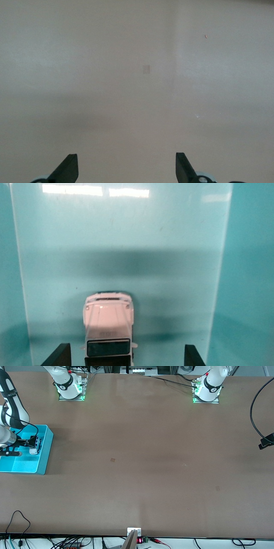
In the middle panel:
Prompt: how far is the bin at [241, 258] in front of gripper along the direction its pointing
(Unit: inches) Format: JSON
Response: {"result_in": 1.2}

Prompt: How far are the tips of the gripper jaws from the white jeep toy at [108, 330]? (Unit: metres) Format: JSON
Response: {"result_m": 0.035}

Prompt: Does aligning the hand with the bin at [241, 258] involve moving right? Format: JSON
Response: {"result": true}

